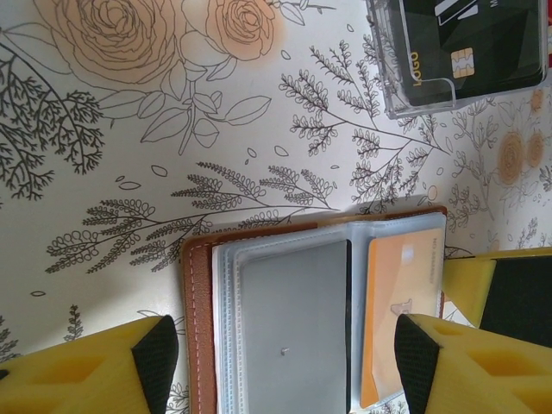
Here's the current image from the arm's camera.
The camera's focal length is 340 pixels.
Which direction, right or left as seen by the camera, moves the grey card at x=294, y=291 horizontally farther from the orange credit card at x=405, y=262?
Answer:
Left.
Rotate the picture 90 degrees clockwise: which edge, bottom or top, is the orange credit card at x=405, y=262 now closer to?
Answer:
Bottom.
